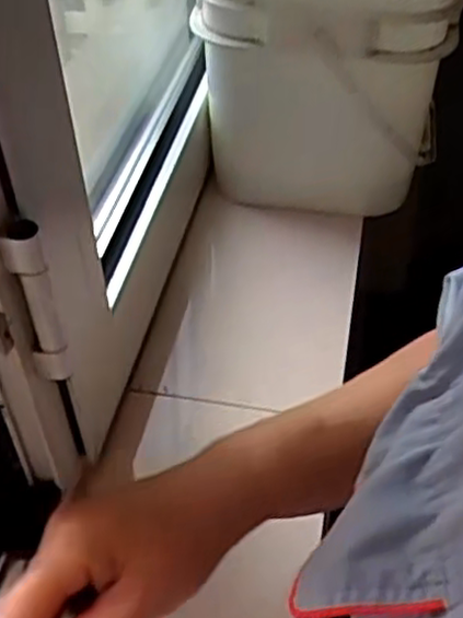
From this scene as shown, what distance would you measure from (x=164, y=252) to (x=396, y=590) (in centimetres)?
49.3

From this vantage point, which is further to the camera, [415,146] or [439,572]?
[415,146]

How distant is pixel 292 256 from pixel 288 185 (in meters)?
0.077

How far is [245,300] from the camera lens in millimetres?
753

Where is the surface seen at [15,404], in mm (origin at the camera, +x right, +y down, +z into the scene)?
(-114, 50, 424)

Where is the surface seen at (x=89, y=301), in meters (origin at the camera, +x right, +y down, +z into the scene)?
(-0.122, -0.006, 0.691)

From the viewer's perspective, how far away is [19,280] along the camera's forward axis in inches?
14.60

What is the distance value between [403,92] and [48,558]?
0.442 m

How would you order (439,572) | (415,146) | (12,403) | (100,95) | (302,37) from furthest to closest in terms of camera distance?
(100,95)
(415,146)
(302,37)
(12,403)
(439,572)

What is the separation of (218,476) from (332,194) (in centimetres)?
37.9

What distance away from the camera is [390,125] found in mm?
626

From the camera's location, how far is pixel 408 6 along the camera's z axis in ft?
1.830

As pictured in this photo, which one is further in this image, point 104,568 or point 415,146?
point 415,146

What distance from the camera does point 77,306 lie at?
69.1 cm

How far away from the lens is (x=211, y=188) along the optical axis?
2.289ft

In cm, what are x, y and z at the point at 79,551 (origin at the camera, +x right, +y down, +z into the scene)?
(-6.2, 9.9, 32.5)

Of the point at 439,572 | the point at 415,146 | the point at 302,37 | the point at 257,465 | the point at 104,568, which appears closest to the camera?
the point at 439,572

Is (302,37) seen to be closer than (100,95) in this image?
Yes

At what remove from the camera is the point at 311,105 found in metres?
0.613

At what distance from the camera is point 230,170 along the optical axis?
0.684 meters

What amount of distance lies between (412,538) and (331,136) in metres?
0.414

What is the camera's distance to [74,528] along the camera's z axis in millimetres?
327

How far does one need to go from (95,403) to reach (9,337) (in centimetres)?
38.6
